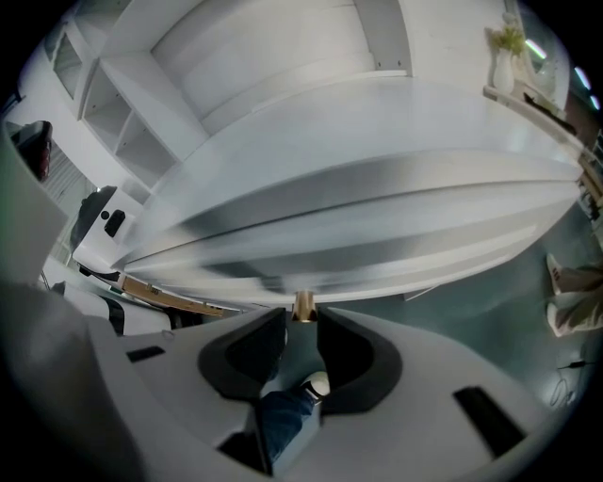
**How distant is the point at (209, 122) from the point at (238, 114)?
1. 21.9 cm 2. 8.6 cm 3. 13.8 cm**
3

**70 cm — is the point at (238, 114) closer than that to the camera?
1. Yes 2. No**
1

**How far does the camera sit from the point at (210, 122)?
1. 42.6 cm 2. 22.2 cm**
1

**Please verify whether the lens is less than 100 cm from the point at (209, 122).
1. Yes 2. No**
1

